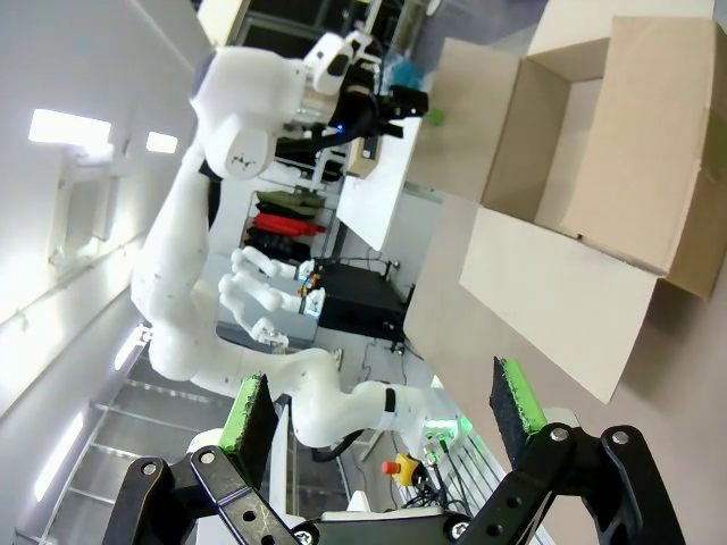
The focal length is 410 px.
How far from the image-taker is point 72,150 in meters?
2.15

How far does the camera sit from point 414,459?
1001mm

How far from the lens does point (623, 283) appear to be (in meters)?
0.32

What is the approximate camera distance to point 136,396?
3735 mm

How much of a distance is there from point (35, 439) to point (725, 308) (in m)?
3.39

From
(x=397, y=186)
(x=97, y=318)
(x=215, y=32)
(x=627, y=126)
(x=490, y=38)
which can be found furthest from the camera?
(x=215, y=32)

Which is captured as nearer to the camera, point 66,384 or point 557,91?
point 557,91

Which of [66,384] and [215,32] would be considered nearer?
[66,384]

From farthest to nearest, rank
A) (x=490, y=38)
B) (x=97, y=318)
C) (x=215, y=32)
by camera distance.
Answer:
(x=215, y=32) > (x=97, y=318) > (x=490, y=38)

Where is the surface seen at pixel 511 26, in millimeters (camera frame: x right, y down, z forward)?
(985, -1691, 2303)

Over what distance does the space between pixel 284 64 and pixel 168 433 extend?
12.815 feet

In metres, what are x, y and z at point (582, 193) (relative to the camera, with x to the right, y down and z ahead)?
(0.221, -0.088, 0.377)

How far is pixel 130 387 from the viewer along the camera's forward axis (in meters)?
3.80

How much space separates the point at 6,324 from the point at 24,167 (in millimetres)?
881

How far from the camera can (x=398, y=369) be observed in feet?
9.88

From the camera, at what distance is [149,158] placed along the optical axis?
3615mm

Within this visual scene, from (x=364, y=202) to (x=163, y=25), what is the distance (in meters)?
2.73

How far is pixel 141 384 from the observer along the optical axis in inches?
155.08

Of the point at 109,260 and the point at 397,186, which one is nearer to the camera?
the point at 397,186

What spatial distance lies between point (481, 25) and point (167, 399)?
4.56 metres

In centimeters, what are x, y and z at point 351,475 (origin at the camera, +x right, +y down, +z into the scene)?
(-11.4, 176.9, 349.2)

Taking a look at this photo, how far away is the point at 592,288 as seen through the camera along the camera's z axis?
36.1 centimetres

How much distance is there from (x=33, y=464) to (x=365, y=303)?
2698 millimetres
